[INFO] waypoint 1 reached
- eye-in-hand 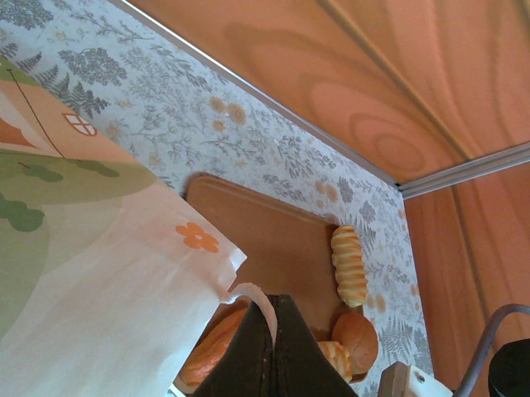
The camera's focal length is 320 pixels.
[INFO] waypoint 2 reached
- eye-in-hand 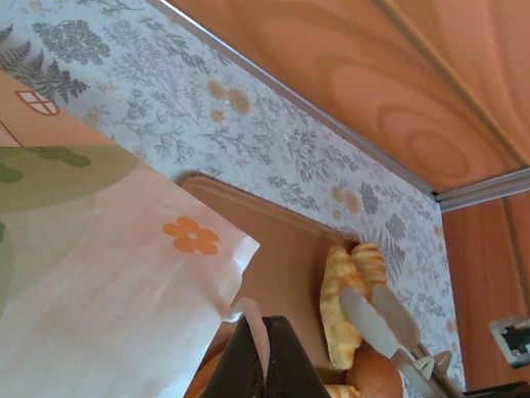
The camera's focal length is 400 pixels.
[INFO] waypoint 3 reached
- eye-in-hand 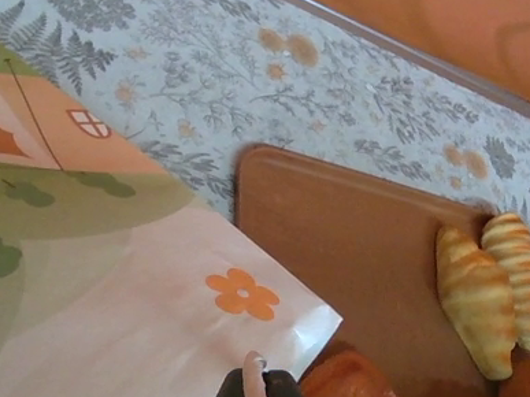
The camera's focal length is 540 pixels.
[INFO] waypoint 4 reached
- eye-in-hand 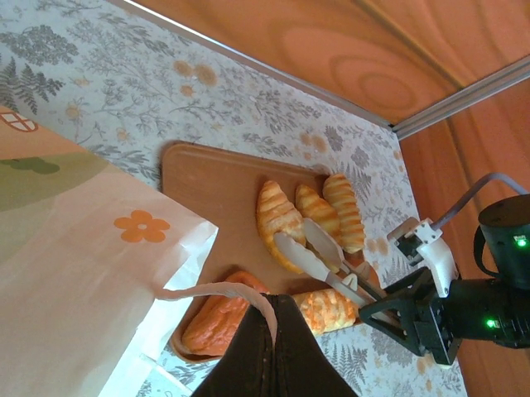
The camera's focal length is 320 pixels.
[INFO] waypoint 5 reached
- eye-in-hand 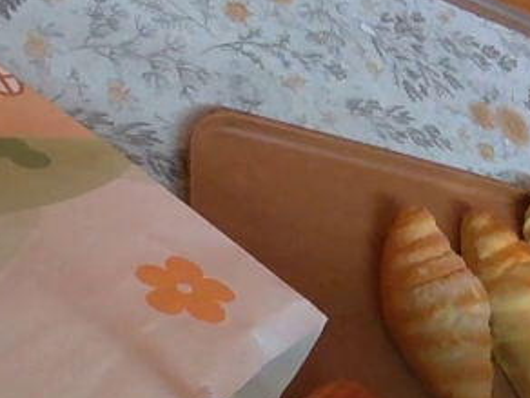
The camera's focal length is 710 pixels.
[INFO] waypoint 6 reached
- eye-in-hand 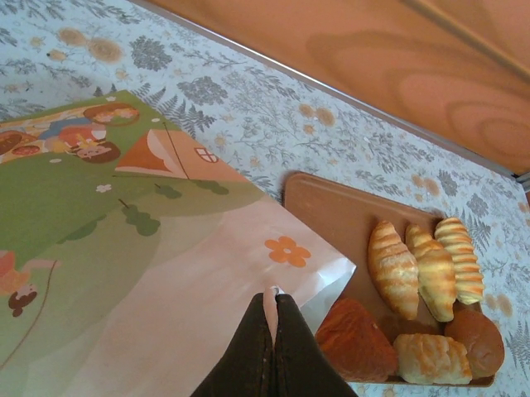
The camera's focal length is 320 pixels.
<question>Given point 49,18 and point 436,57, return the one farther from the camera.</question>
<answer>Point 436,57.</answer>
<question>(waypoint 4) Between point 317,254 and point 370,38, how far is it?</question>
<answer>Approx. 18.0 inches.</answer>
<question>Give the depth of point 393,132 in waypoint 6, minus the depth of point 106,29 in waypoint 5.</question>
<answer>7.5 inches.</answer>
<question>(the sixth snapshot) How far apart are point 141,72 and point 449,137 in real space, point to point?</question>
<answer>Approx. 26.8 inches.</answer>
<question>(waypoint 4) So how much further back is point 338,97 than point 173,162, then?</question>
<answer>Approx. 14.2 inches.</answer>
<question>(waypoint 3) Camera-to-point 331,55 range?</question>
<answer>Approx. 23.3 inches.</answer>
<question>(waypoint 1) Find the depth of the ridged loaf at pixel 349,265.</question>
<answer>Approx. 22.4 inches.</answer>
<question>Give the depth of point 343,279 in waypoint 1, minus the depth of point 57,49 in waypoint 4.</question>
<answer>7.4 inches.</answer>
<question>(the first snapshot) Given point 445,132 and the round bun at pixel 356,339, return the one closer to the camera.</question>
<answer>The round bun at pixel 356,339.</answer>
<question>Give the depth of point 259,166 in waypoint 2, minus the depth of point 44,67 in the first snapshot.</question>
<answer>7.6 inches.</answer>
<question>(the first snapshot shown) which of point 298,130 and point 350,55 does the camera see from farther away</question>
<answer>Point 298,130.</answer>
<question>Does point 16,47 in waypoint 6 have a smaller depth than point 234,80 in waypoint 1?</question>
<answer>Yes.</answer>
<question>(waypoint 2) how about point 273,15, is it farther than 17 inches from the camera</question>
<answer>Yes.</answer>
